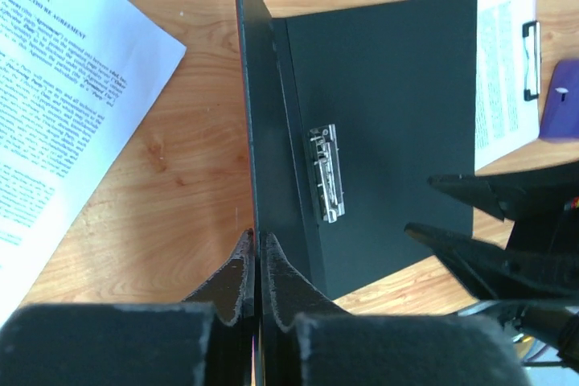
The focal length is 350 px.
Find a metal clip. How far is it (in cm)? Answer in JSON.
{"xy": [322, 134], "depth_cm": 34.2}
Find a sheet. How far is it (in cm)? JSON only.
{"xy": [43, 72], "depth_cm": 25.4}
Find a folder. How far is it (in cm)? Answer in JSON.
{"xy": [361, 72], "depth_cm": 34.6}
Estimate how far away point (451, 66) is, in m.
0.394
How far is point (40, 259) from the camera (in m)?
0.282
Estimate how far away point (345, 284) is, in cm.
40.3
